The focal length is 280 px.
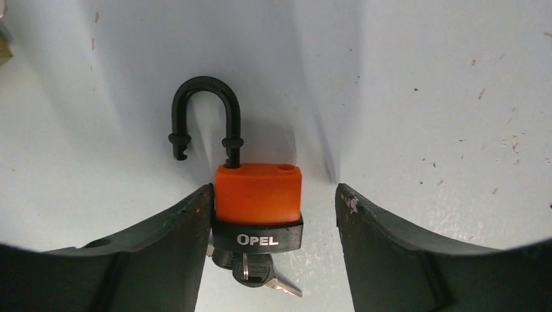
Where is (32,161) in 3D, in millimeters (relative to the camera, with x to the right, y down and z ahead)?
(-123, 3, 139)

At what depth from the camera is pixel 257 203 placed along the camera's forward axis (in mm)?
130

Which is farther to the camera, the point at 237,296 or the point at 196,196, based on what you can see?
the point at 237,296

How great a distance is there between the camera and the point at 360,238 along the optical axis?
0.340ft

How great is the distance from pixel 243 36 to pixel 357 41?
0.168ft

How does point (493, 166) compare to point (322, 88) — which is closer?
point (322, 88)

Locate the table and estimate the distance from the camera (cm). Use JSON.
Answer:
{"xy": [423, 97], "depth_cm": 13.8}

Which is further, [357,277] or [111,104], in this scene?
[111,104]

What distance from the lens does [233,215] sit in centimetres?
13.1

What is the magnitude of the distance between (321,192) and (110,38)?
0.411 ft

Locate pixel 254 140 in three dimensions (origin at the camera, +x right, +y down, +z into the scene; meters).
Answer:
(-0.012, -0.008, 0.141)

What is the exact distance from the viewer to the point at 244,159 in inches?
5.72

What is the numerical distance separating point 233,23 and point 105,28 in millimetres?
54

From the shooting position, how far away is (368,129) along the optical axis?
5.63 inches

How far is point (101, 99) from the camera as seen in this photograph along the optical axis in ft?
0.424

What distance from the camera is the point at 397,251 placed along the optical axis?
72 mm

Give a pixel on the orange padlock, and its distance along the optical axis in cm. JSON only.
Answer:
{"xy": [258, 195], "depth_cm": 12.9}

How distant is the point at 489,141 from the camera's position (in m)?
0.150

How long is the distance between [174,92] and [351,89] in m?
0.084

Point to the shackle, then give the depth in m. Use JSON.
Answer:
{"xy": [203, 91], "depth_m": 0.127}

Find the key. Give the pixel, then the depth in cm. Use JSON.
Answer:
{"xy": [250, 272], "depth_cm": 14.3}
